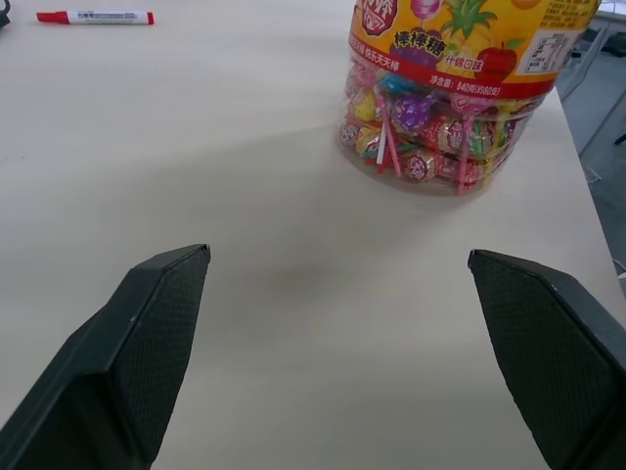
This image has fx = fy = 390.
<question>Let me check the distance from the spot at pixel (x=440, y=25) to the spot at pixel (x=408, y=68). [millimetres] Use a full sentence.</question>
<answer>The spot at pixel (x=440, y=25) and the spot at pixel (x=408, y=68) sit about 26 mm from each other.</answer>
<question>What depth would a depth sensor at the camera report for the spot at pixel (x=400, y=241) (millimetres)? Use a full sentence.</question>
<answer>From the viewpoint of this photo, the spot at pixel (x=400, y=241) is 233 mm away.</answer>
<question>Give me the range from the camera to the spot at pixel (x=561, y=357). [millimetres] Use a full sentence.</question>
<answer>Along the camera's viewing axis, the spot at pixel (x=561, y=357) is 65 mm out.</answer>
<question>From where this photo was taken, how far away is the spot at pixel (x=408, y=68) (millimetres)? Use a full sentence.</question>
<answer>As far as I can tell, the spot at pixel (x=408, y=68) is 213 mm from the camera.</answer>
